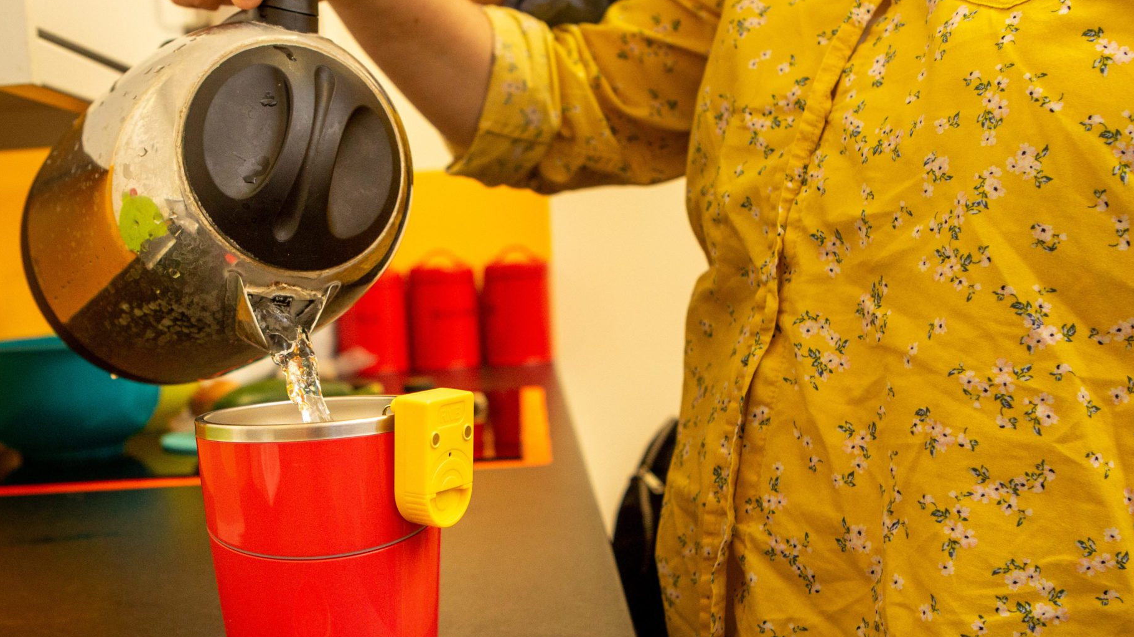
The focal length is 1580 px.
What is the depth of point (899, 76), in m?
0.772
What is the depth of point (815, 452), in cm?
79.4
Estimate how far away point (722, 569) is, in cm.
84.8
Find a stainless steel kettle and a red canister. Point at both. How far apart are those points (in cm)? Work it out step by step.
Stainless steel kettle: at (220, 195), depth ≈ 64.9 cm
Red canister: at (322, 578), depth ≈ 63.2 cm
Offset across the image ≈ 16.1 cm
Depth offset = 64.9 − 63.2 = 1.7 cm
Total distance = √(offset across the image² + depth offset²) = √(16.1² + 1.7²) = 16.2 cm
